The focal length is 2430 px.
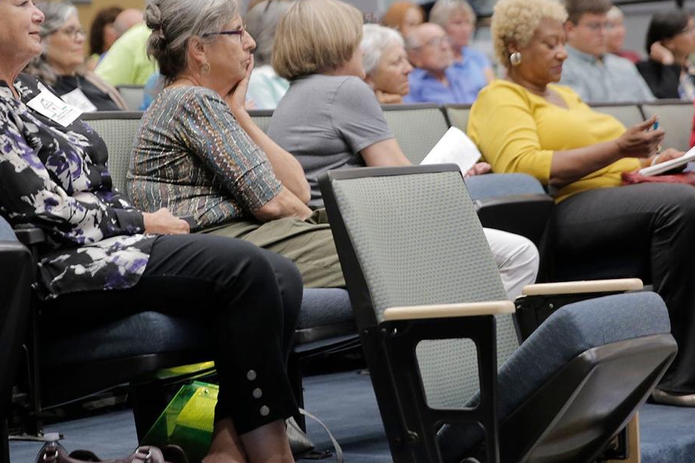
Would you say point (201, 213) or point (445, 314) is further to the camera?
point (201, 213)

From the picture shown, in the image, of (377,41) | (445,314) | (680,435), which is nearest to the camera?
(445,314)

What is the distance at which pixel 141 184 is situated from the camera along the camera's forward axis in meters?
5.15

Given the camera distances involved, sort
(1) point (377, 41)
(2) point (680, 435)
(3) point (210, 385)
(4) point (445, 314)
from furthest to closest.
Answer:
1. (1) point (377, 41)
2. (2) point (680, 435)
3. (3) point (210, 385)
4. (4) point (445, 314)

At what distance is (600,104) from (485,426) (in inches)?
185

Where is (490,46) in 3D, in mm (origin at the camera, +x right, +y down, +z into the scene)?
(943, -1224, 16063)

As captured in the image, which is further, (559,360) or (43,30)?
(43,30)

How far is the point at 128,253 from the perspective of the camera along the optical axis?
4.30 meters

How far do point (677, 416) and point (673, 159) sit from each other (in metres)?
1.00

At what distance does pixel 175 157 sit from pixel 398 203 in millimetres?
910

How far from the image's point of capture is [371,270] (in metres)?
4.00

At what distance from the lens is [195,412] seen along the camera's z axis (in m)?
4.54

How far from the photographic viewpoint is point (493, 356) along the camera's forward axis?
146 inches

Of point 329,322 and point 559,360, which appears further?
point 329,322

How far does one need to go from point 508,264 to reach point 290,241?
91cm

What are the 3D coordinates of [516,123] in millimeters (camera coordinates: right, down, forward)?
(473, -302, 6809)

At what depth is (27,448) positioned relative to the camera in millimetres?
5817

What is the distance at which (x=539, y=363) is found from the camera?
379 cm

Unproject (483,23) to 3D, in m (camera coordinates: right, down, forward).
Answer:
(0.95, -1.46, 16.99)

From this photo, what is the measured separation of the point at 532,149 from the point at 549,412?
3.05m

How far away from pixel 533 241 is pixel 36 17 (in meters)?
2.10

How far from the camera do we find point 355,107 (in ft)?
19.3

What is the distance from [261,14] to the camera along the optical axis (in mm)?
8546
